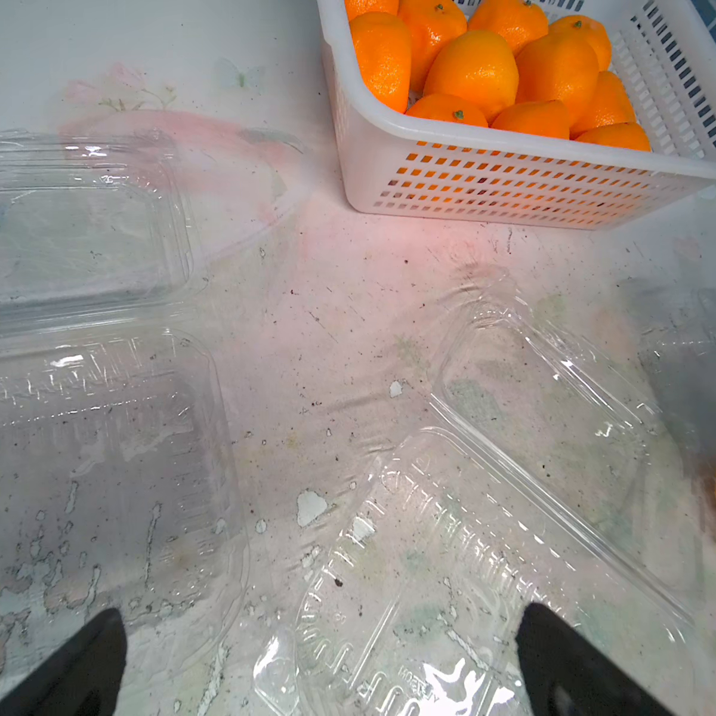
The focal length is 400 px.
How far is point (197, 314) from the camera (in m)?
0.27
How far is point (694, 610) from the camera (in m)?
0.29
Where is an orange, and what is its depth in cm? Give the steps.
Position in the image: (472, 73)
Opposite edges: (439, 53), (515, 87)
Size in pixels = √((515 − 439)² + (87 − 53)²) = 83 px
Physical size ≈ 6.4 cm
Distance = focal length × physical size / size in pixels = 400 × 6.4 / 83 = 30.8 cm
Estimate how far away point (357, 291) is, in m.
0.30
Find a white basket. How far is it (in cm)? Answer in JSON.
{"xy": [420, 167], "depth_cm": 26.6}
